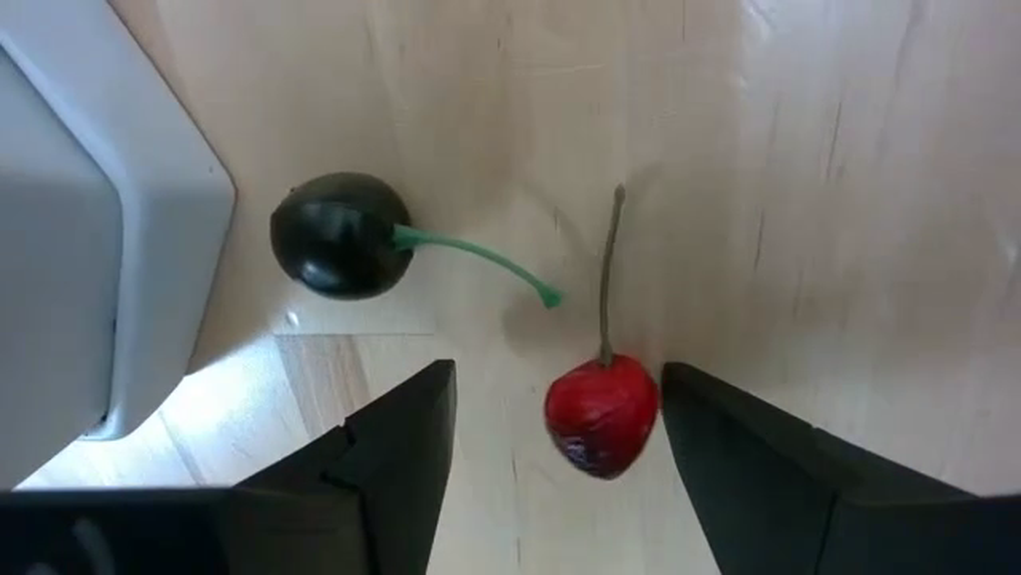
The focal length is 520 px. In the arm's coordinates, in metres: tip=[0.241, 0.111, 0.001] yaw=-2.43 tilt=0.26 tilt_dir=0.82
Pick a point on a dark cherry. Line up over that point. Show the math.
Dark cherry: at (339, 237)
Where the gripper would land: (562, 383)
Error right in the picture ~ -0.041 m
Error up in the picture ~ 0.033 m
Picture right, in the arm's axes = (cos(yaw), sin(yaw)) = (cos(-2.43), sin(-2.43)) = (-0.757, -0.653)
Picture up, in the arm's axes = (-sin(yaw), cos(yaw)) = (0.653, -0.757)
Move = error right * picture right + error up * picture up = -0.041 * (-0.757, -0.653) + 0.033 * (0.653, -0.757) = (0.053, 0.002) m
Goal = tip + move = (0.241, 0.111) + (0.053, 0.002) = (0.294, 0.113) m
Distance to move = sqrt(0.053**2 + 0.002**2) = 0.053 m
Lined up before moving (within 0.02 m)? 0.053 >= 0.02, so no
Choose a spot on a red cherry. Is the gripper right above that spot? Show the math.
Red cherry: at (605, 419)
Where the gripper would land: (562, 383)
Error right in the picture ~ 0.009 m
Error up in the picture ~ -0.003 m
Picture right, in the arm's axes = (cos(yaw), sin(yaw)) = (cos(-2.43), sin(-2.43)) = (-0.757, -0.653)
Picture up, in the arm's axes = (-sin(yaw), cos(yaw)) = (0.653, -0.757)
Move = error right * picture right + error up * picture up = 0.009 * (-0.757, -0.653) + (-0.003) * (0.653, -0.757) = (-0.009, -0.004) m
Goal = tip + move = (0.241, 0.111) + (-0.009, -0.004) = (0.232, 0.107) m
Distance to move = sqrt((-0.009)**2 + (-0.004)**2) = 0.010 m
Lined up (within 0.02 m)? 0.010 < 0.02, so yes
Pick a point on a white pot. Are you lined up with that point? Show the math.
White pot: at (78, 240)
Where the gripper would land: (562, 383)
Error right in the picture ~ -0.080 m
Error up in the picture ~ 0.035 m
Picture right, in the arm's axes = (cos(yaw), sin(yaw)) = (cos(-2.43), sin(-2.43)) = (-0.757, -0.653)
Picture up, in the arm's axes = (-sin(yaw), cos(yaw)) = (0.653, -0.757)
Move = error right * picture right + error up * picture up = -0.080 * (-0.757, -0.653) + 0.035 * (0.653, -0.757) = (0.083, 0.026) m
Goal = tip + move = (0.241, 0.111) + (0.083, 0.026) = (0.324, 0.137) m
Distance to move = sqrt(0.083**2 + 0.026**2) = 0.087 m
Lined up (within 0.02 m)? 0.087 >= 0.02, so no
